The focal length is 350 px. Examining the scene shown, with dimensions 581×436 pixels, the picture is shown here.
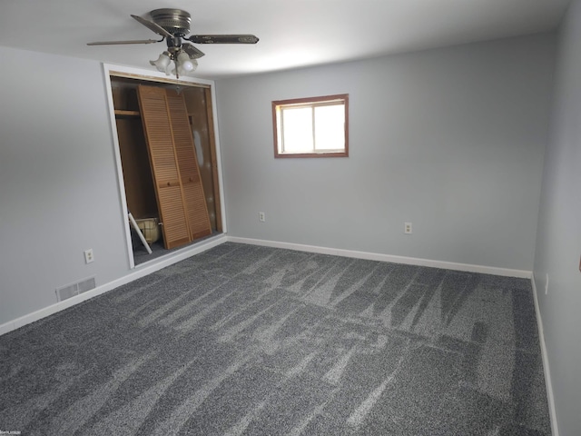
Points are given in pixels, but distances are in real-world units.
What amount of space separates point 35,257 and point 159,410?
183 cm

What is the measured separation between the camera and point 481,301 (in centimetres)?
287

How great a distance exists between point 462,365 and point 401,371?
0.37 m

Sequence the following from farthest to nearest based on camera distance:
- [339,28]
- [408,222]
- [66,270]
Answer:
1. [408,222]
2. [66,270]
3. [339,28]

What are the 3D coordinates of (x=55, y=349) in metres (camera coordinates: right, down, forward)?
(-1.64, 0.92, 2.45)

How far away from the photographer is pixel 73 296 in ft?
10.2

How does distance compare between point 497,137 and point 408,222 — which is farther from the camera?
point 408,222

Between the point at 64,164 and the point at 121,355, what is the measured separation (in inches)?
67.7

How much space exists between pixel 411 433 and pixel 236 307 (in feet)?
5.54

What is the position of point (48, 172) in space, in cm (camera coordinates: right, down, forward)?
(-199, -38, 288)

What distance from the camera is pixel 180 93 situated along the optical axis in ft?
14.6

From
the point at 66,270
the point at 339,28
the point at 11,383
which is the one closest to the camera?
the point at 11,383

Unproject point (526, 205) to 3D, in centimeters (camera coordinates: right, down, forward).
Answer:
(212, -11, 313)

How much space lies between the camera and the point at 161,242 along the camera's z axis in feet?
14.6

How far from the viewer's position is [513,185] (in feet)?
10.3

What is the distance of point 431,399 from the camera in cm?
185

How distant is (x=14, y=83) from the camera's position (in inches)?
104

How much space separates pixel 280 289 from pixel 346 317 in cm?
78

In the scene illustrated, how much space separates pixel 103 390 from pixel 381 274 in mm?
2527

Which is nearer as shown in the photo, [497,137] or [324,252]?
[497,137]

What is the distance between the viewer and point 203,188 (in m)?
4.90

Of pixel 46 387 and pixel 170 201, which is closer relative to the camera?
pixel 46 387

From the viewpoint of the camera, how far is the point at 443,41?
2.99 m
